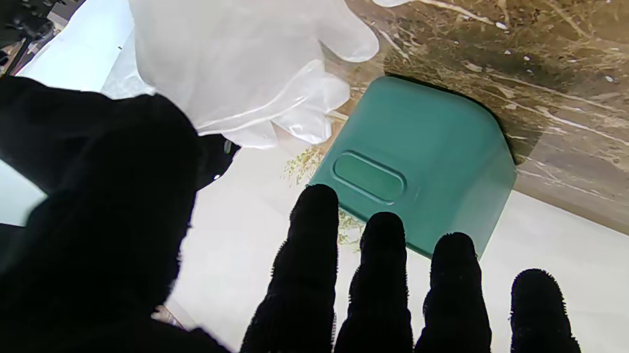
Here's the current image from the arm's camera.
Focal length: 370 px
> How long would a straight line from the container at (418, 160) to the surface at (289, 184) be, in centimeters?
~63 cm
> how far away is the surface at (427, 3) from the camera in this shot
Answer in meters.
~0.22 m
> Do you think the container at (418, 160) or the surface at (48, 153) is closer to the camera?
the surface at (48, 153)
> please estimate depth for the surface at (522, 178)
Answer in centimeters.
~48 cm
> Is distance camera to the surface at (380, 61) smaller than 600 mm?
yep
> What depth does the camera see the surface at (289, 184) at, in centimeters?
~92 cm
